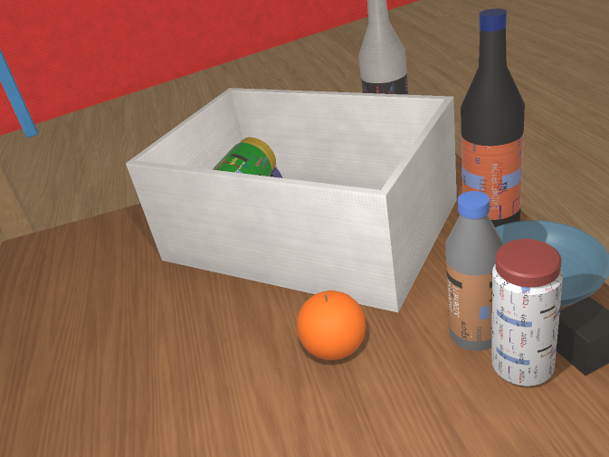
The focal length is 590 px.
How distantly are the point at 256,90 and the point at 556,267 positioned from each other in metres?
0.581

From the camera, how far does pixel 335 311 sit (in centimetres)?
64.2

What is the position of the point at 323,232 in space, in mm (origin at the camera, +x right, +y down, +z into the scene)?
(23, 4, 705)

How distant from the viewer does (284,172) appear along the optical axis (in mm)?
1024

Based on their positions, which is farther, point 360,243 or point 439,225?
point 439,225

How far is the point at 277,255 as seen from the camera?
769 mm

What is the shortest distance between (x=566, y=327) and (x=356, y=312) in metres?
0.216

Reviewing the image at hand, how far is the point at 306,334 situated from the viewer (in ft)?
2.125

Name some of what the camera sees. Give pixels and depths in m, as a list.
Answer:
- bottle (471, 272): 0.594 m
- jar (526, 310): 0.544 m
- cube (590, 335): 0.584 m

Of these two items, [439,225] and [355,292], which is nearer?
[355,292]

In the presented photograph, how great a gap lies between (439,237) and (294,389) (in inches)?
12.45

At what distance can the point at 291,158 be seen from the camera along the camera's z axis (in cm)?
99.8

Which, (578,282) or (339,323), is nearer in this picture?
(339,323)

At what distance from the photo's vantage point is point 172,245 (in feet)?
2.840

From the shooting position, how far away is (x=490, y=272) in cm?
59.4

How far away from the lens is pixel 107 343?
76.6 cm

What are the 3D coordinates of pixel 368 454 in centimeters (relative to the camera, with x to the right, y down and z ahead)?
(6.2, 21.7, 57.3)

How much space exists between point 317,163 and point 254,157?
18.7 cm
